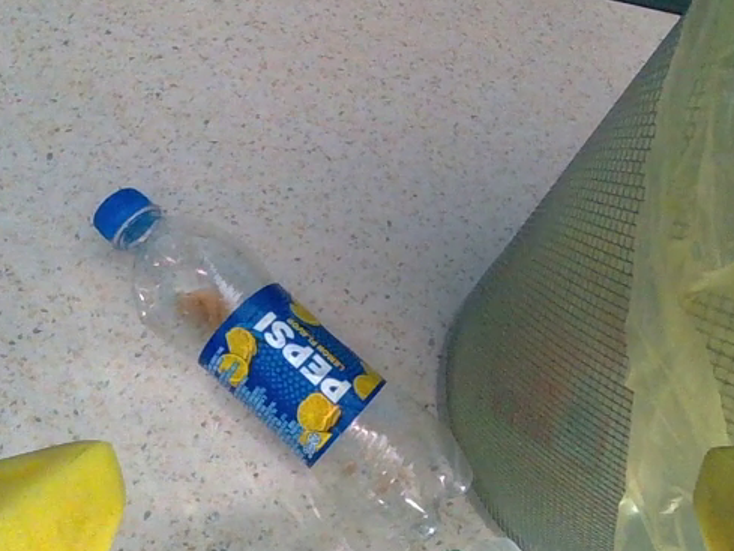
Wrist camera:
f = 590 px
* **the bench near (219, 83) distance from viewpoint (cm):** 40.4
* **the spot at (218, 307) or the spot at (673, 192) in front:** spot at (673, 192)
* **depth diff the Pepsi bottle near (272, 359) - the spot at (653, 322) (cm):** 14.5
